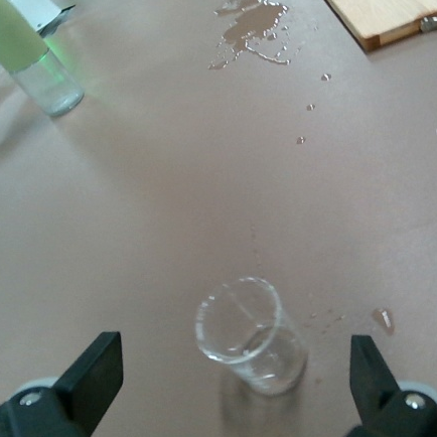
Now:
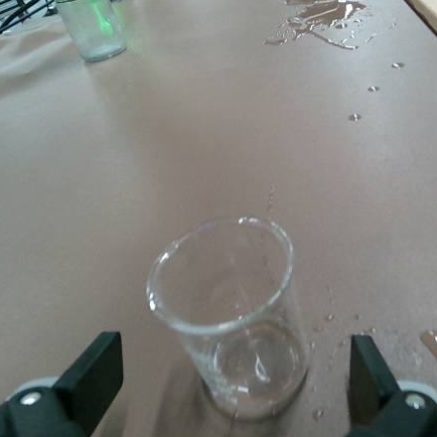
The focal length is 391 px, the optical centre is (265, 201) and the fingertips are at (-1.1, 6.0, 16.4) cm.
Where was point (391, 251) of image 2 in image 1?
[345, 256]
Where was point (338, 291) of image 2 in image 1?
[315, 294]
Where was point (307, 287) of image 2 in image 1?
[294, 296]
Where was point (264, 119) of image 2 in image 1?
[229, 155]
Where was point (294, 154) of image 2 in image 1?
[261, 186]
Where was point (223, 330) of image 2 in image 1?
[252, 357]
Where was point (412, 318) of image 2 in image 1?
[366, 303]
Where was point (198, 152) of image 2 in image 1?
[185, 197]
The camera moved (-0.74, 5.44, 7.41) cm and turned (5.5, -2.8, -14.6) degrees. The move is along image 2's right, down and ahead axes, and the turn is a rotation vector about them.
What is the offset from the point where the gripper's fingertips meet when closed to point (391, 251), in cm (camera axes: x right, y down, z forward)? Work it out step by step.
Same point in image 1: (345, 256)
Lens distortion: small
Without the rotation = (345, 256) rotated by (-5.5, 2.8, 14.6) degrees = (345, 317)
Disparity in y = 317 - 251 = 66 px
Pixels from centre = 317 - 201 = 116 px
Depth = (focal length * move down - pixels from centre * move ahead) / disparity = (391 * 5.44 - 116 * 7.41) / 66 = (2127.04 - 859.56) / 66 = 1267.48 / 66 = 19.2 cm
Right of the camera = (x - centre x) * depth / focal length = (391 - 265) * 19.2 / 391 = 6.2 cm
Down from the camera = (y - centre y) * depth / focal length = (251 - 201) * 19.2 / 391 = 2.5 cm
Offset = (right, down, depth) - fingertips = (6.2, 2.5, 19.2) - (-1.1, 6.0, 16.4) = (7.3, -3.5, 2.8) cm
Between the fingers? no
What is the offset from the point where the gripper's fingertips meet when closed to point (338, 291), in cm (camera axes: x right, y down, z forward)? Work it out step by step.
Same point in image 1: (315, 294)
Lens distortion: small
Without the rotation = (315, 294) rotated by (-5.5, 2.8, 14.6) degrees = (305, 348)
Disparity in y = 348 - 291 = 57 px
Pixels from centre = 348 - 201 = 147 px
Depth = (focal length * move down - pixels from centre * move ahead) / disparity = (391 * 5.44 - 147 * 7.41) / 57 = (2127.04 - 1089.27) / 57 = 1037.77 / 57 = 18.2 cm
Right of the camera = (x - centre x) * depth / focal length = (338 - 265) * 18.2 / 391 = 3.4 cm
Down from the camera = (y - centre y) * depth / focal length = (291 - 201) * 18.2 / 391 = 4.2 cm
Offset = (right, down, depth) - fingertips = (3.4, 4.2, 18.2) - (-1.1, 6.0, 16.4) = (4.5, -1.8, 1.8) cm
Between the fingers? no
